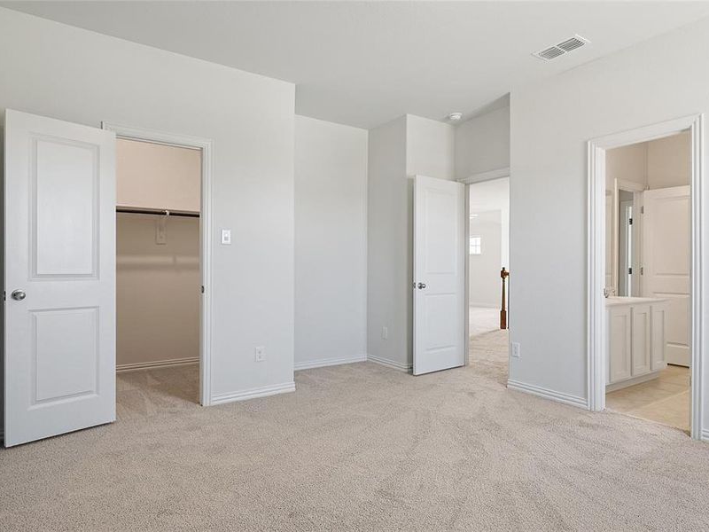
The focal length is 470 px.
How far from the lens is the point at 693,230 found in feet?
9.11

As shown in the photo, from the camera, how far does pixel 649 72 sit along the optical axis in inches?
119

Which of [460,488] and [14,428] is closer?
[460,488]

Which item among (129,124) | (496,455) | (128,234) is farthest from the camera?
(128,234)

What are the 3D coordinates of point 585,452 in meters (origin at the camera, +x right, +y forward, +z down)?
(1.28, 2.56, 1.04)

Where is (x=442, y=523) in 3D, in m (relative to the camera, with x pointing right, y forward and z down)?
(0.36, 1.87, 1.04)

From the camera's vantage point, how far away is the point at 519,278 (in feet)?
12.7

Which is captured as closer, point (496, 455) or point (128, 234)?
point (496, 455)

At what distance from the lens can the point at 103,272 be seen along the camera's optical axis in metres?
3.03

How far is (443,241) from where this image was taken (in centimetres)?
468

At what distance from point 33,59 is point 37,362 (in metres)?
1.84

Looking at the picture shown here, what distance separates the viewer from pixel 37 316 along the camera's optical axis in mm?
2783

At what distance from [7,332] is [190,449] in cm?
122

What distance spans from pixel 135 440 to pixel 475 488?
197cm

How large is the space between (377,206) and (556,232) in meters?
2.04

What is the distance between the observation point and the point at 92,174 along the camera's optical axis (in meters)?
2.98

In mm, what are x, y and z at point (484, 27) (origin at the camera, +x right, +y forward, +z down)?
(822, 2932, -1504)

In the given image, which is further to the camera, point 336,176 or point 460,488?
point 336,176

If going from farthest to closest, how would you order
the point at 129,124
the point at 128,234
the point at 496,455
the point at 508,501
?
the point at 128,234
the point at 129,124
the point at 496,455
the point at 508,501

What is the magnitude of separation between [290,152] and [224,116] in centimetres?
59

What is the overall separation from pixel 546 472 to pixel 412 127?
136 inches

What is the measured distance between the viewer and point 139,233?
15.4ft

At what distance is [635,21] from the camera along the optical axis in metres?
2.80
